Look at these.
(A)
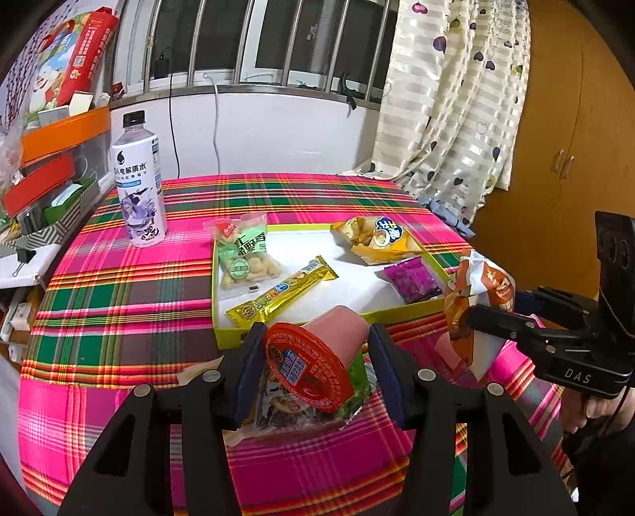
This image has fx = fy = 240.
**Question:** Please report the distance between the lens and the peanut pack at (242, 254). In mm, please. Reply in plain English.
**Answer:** In camera coordinates, the peanut pack at (242, 254) has a depth of 250 mm.

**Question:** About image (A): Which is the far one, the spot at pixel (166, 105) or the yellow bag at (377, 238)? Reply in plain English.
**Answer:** Between the spot at pixel (166, 105) and the yellow bag at (377, 238), the object deeper in the scene is the spot at pixel (166, 105).

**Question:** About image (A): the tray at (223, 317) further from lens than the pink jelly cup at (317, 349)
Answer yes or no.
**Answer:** yes

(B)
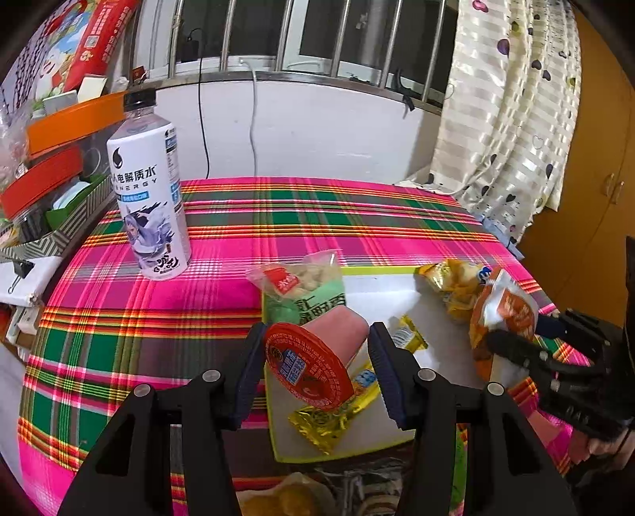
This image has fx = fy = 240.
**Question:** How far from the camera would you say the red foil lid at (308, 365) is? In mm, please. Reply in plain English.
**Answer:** Relative to the camera, the red foil lid at (308, 365) sits at a depth of 96 mm.

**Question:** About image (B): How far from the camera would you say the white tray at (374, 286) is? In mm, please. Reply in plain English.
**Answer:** Measured from the camera, the white tray at (374, 286) is 239 mm away.

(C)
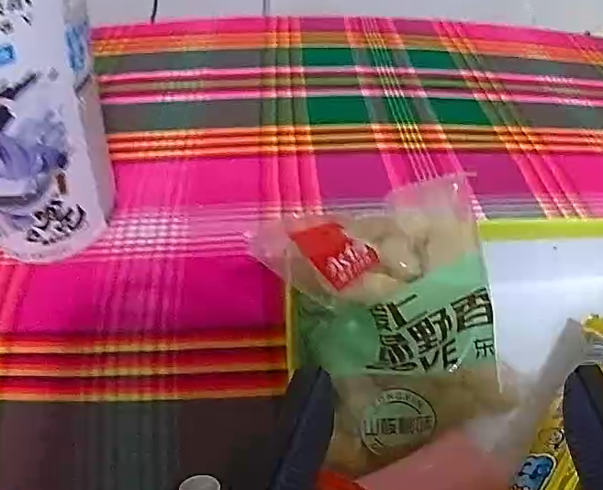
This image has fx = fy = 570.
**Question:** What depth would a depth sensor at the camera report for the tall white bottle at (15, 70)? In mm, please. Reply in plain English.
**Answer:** The camera sees the tall white bottle at (15, 70) at a depth of 175 mm.

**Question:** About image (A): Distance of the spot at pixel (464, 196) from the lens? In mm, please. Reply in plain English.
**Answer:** Relative to the camera, the spot at pixel (464, 196) sits at a depth of 890 mm.

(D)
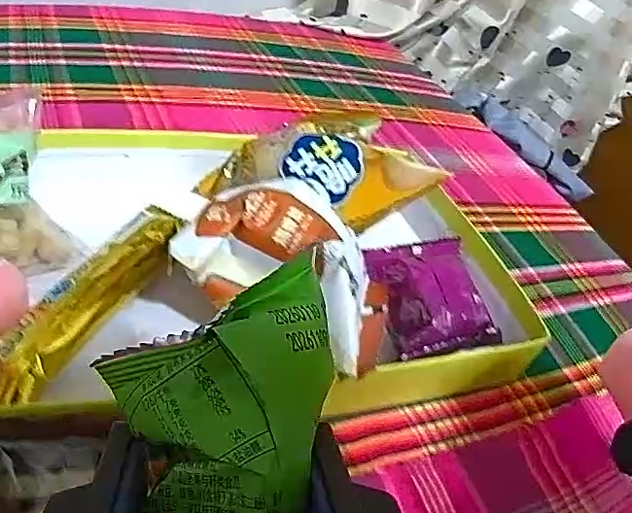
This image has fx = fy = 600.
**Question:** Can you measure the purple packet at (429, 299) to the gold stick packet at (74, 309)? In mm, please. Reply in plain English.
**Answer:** Going straight from the purple packet at (429, 299) to the gold stick packet at (74, 309) covers 149 mm.

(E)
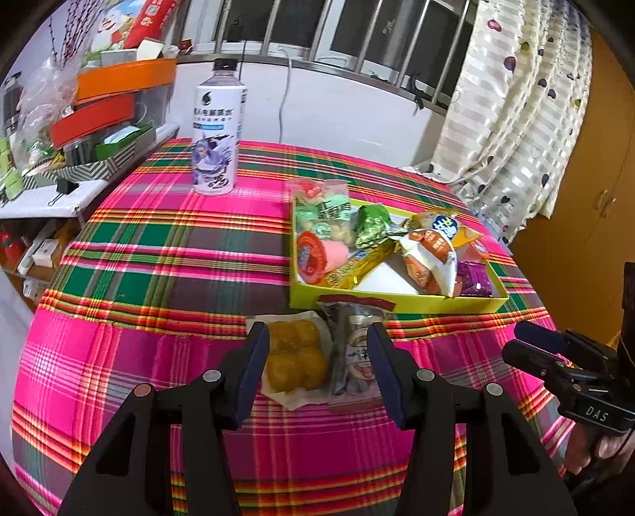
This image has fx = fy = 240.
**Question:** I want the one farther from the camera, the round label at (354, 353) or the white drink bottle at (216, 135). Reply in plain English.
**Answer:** Of the two, the round label at (354, 353) and the white drink bottle at (216, 135), the farther is the white drink bottle.

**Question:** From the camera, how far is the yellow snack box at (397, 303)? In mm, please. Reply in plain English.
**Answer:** The photo places the yellow snack box at (397, 303) at a depth of 216 mm.

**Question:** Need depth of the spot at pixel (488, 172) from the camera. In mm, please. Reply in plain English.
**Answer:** From the viewpoint of this photo, the spot at pixel (488, 172) is 702 mm away.

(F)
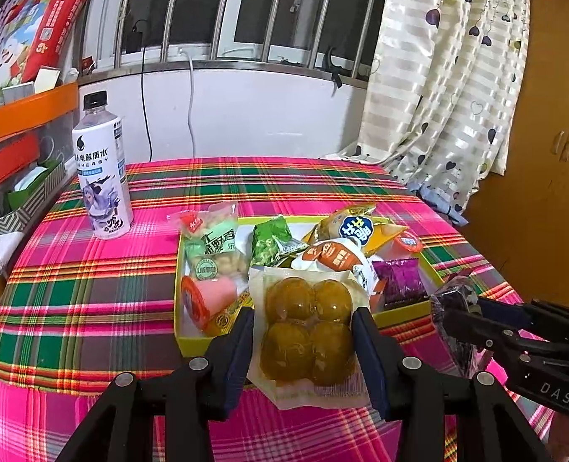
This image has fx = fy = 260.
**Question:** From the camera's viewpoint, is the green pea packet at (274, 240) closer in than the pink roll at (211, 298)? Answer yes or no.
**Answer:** no

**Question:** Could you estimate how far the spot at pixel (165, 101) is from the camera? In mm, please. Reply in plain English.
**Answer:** The range from the camera to the spot at pixel (165, 101) is 594 mm.

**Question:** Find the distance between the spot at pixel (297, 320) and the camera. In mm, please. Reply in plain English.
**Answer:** From the viewpoint of this photo, the spot at pixel (297, 320) is 112 mm away.

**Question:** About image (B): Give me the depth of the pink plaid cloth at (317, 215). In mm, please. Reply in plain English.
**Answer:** The range from the camera to the pink plaid cloth at (317, 215) is 361 mm.

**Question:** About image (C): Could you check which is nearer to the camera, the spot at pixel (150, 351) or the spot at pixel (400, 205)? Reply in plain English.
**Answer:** In the comparison between the spot at pixel (150, 351) and the spot at pixel (400, 205), the closer to the camera is the spot at pixel (400, 205).

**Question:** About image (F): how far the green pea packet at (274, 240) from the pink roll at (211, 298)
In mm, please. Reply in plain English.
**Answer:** The distance from the green pea packet at (274, 240) to the pink roll at (211, 298) is 85 mm.

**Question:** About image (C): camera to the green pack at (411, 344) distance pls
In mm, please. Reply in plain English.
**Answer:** Seen from the camera, the green pack at (411, 344) lies at a depth of 157 mm.

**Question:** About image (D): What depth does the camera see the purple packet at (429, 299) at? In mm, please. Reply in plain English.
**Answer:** The z-distance from the camera to the purple packet at (429, 299) is 261 mm.

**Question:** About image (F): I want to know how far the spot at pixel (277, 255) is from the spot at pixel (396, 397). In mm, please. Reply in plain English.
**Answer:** The straight-line distance between the spot at pixel (277, 255) and the spot at pixel (396, 397) is 196 mm.

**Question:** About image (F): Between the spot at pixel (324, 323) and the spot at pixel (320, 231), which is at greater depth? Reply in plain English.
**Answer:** Of the spot at pixel (324, 323) and the spot at pixel (320, 231), the more distant from the viewpoint is the spot at pixel (320, 231).

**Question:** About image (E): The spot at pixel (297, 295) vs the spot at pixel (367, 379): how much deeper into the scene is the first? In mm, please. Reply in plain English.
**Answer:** The spot at pixel (297, 295) is more remote from the camera than the spot at pixel (367, 379) by 37 mm.

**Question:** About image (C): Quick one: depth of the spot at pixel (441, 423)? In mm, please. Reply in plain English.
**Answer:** The photo places the spot at pixel (441, 423) at a depth of 151 mm.

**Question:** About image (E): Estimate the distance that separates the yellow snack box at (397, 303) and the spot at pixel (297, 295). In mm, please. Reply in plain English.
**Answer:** In the real scene, the yellow snack box at (397, 303) and the spot at pixel (297, 295) are separated by 93 mm, point to point.

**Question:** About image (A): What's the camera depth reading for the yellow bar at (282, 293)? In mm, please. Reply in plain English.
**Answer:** The yellow bar at (282, 293) has a depth from the camera of 233 mm.

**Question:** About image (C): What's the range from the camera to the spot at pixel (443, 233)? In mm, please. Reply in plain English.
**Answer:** The z-distance from the camera to the spot at pixel (443, 233) is 168 mm.

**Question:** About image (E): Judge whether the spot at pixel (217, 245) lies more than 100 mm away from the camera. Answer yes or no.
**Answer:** yes

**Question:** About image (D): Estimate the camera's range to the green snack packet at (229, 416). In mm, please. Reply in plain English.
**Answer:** The camera's distance to the green snack packet at (229, 416) comes out to 100 mm.

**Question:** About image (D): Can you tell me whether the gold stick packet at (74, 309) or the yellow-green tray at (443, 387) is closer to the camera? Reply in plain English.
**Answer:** Between the gold stick packet at (74, 309) and the yellow-green tray at (443, 387), the one closer to the camera is the gold stick packet.

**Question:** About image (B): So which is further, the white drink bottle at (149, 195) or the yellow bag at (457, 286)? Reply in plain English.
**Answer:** When the white drink bottle at (149, 195) and the yellow bag at (457, 286) are compared by camera distance, the farther is the yellow bag.

